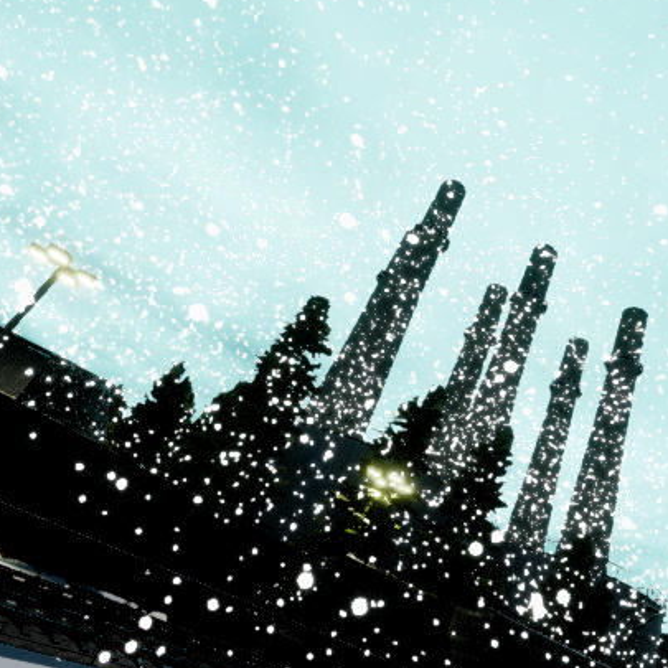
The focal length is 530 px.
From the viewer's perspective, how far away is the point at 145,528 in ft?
56.9

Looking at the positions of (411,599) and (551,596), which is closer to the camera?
(411,599)

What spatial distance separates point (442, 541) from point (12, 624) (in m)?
22.3

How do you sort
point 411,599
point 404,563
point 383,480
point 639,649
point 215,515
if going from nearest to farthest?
point 215,515 → point 411,599 → point 383,480 → point 404,563 → point 639,649

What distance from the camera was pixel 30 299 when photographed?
6.79 meters

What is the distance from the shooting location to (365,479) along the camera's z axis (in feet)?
111

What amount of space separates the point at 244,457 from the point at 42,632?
18.6 meters

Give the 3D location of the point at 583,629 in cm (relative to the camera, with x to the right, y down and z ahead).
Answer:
(1643, 1966, 3131)

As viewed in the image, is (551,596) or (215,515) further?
(551,596)

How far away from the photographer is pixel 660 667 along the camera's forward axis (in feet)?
145

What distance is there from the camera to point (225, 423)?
110 ft

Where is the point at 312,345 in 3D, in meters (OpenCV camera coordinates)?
(-1.09, 1.05, 34.43)

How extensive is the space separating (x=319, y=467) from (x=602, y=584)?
2109cm

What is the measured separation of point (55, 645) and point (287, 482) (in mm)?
21039

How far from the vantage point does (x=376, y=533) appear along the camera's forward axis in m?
25.7

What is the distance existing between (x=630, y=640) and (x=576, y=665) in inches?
972

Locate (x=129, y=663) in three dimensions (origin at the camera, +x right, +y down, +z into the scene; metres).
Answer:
(-4.66, 7.80, 12.58)

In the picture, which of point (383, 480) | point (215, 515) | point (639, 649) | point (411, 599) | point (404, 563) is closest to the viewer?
point (215, 515)

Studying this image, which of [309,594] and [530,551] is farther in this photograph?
[530,551]

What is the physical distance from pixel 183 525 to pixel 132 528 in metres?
1.55

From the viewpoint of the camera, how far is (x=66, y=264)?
69.3 feet

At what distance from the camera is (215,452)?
3012 centimetres

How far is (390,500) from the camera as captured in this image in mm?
28343
